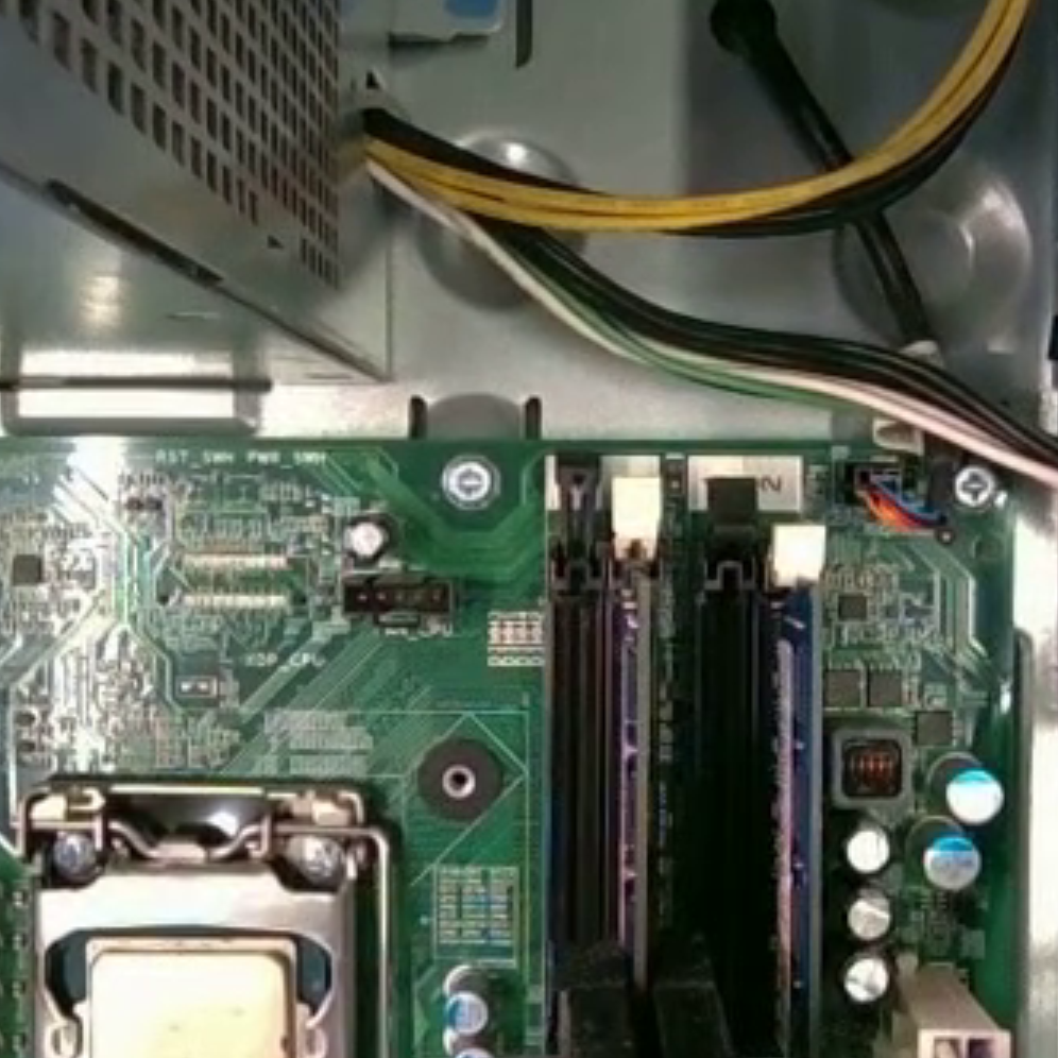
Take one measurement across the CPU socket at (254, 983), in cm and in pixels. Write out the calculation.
Physical span ≈ 5.0 cm
Endpoints: (37, 993), (390, 977)
Apparent span = √((390 - 37)² + (993 - 977)²) = 353 px
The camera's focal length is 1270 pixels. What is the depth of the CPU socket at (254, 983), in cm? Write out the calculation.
Distance from the camera = focal length · physical span / apparent span = 1270 · 5.0 / 353 = 18.0 cm
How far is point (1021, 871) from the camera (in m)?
0.178
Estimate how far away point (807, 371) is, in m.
0.180
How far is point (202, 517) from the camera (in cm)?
18.5
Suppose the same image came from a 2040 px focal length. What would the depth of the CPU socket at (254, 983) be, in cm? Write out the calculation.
Distance from the camera = focal length · physical span / apparent span = 2040 · 5.0 / 353 = 28.9 cm
